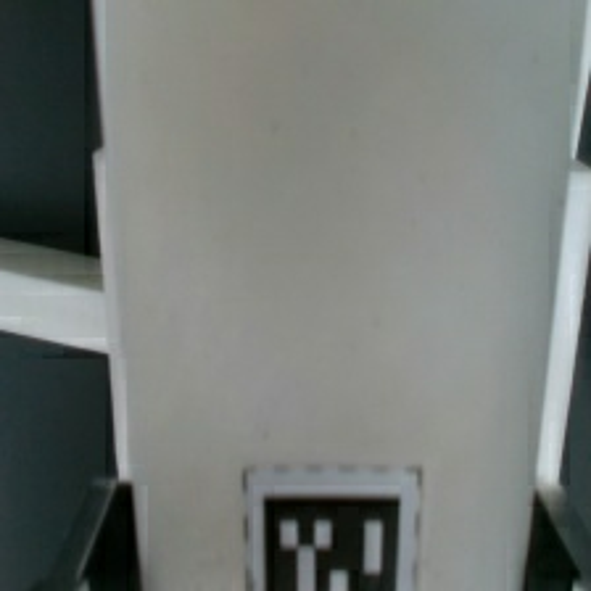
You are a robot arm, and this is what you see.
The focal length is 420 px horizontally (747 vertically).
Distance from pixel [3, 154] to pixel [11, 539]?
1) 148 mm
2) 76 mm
1)
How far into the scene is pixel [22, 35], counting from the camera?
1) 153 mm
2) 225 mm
2)
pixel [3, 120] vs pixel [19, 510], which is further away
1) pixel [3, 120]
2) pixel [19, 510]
2)
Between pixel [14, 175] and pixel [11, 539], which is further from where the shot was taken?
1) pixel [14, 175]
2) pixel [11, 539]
2)
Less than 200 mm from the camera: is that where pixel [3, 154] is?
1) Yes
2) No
2)
